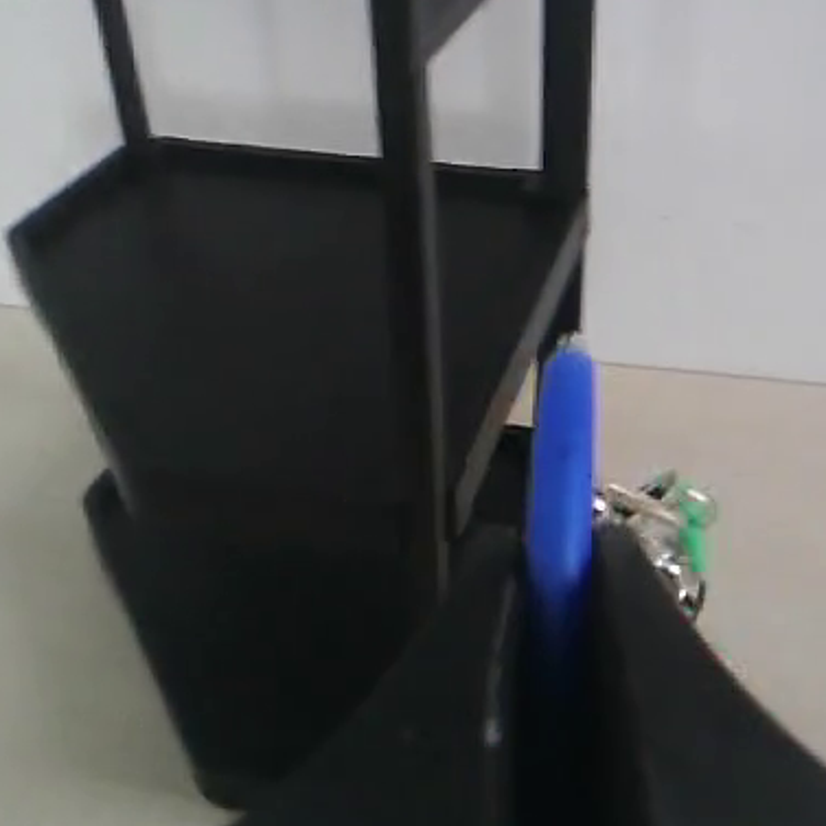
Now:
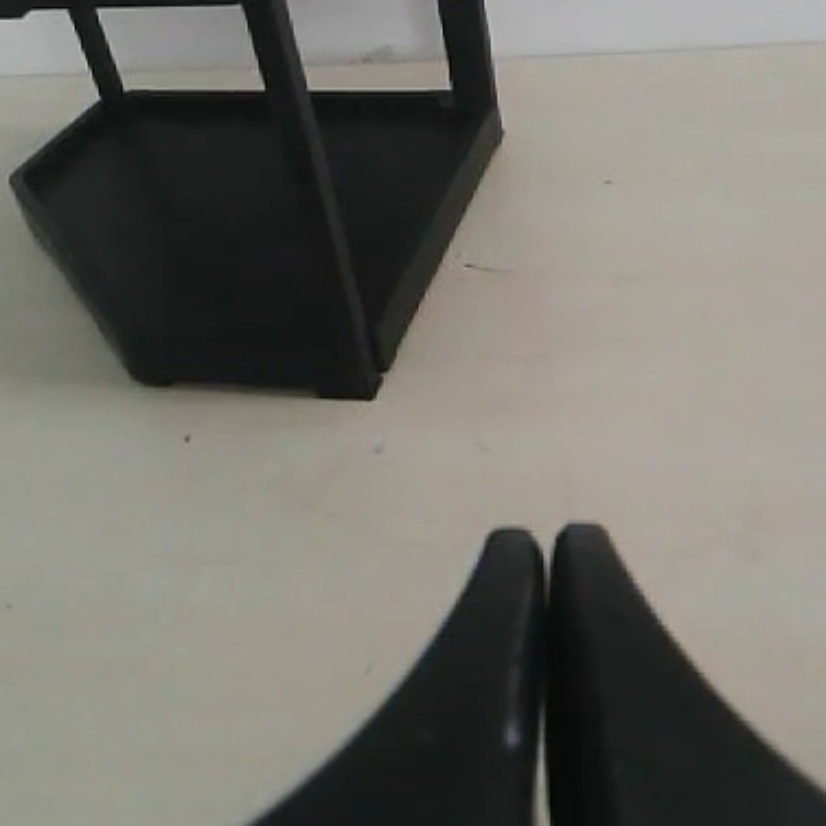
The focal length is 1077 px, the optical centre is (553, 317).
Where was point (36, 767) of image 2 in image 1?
out of view
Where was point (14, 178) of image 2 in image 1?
[89, 497]
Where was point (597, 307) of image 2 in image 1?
hidden
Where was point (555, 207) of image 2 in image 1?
hidden
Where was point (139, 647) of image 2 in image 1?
out of view
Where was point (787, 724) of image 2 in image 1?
out of view
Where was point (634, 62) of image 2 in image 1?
[702, 399]
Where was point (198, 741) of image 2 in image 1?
out of view
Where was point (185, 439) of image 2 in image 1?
out of view
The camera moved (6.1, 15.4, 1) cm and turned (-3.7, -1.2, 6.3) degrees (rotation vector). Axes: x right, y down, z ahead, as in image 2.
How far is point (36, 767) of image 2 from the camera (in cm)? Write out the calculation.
Same point in image 1: out of view, so can't triangulate
Depth by eye: about 29.9 cm
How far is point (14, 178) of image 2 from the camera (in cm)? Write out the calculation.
Same point in image 1: (89, 497)
Lens distortion: small
Without the rotation = (89, 497) rotated by (3.7, 1.2, -6.3) degrees = (138, 473)
Shift in y = 473 - 178 = 295 px
Pixels from centre = 473 - 317 = 156 px
Depth = (focal length * move down - pixels from centre * move ahead) / shift = (1077 * 15.4 - 156 * 1) / 295 = (16585.8 - 156) / 295 = 16429.8 / 295 = 55.7 cm
